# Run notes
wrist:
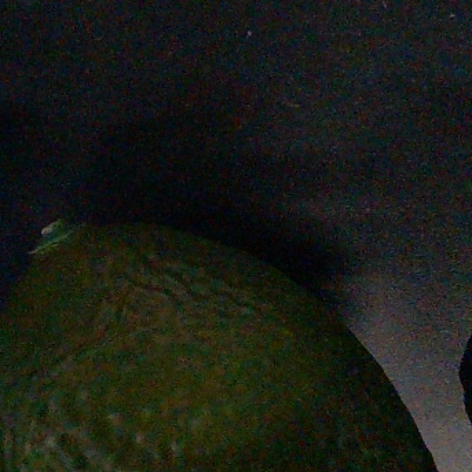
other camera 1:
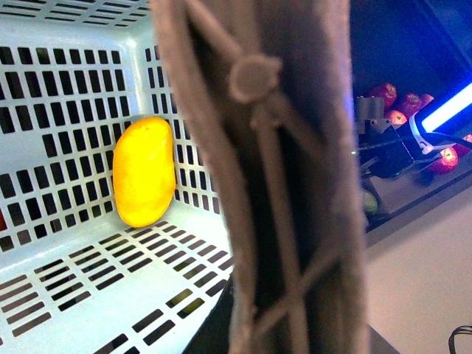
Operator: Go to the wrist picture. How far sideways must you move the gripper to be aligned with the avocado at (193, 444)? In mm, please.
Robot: 6 millimeters left
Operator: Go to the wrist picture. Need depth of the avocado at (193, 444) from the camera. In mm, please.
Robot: 63 millimeters
